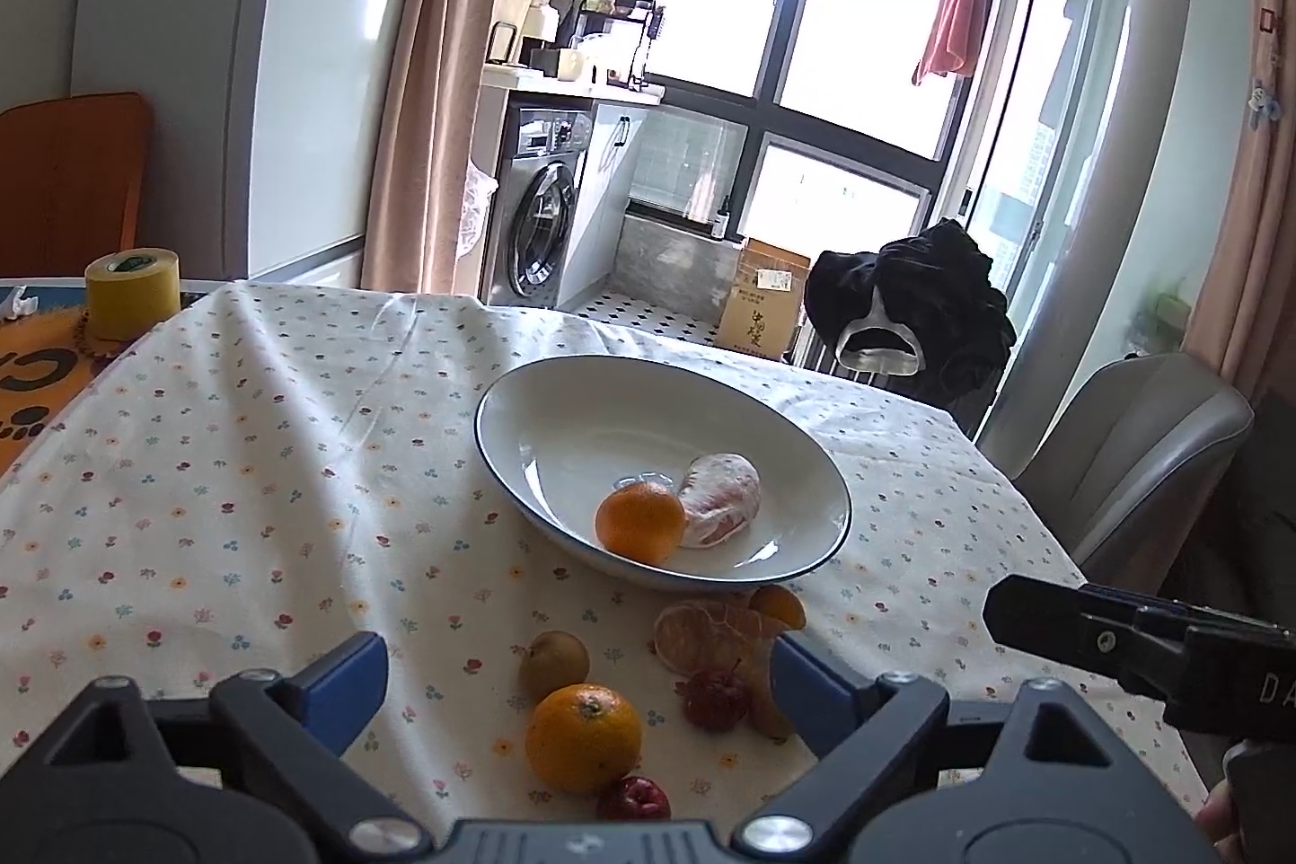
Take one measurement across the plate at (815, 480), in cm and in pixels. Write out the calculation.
Physical size ~ 19.9 cm
Opposite edges: (477, 410), (843, 542)
Size in pixels = sqrt((843 - 477)**2 + (542 - 410)**2) = 389 px
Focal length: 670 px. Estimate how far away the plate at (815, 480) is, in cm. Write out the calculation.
Distance from the camera = focal length * physical size / size in pixels = 670 * 19.9 / 389 = 34.3 cm
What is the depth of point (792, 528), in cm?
34.8
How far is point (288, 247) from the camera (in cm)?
98.0
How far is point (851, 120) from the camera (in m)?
2.318
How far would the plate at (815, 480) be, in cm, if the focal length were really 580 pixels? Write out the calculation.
Distance from the camera = focal length * physical size / size in pixels = 580 * 19.9 / 389 = 29.7 cm
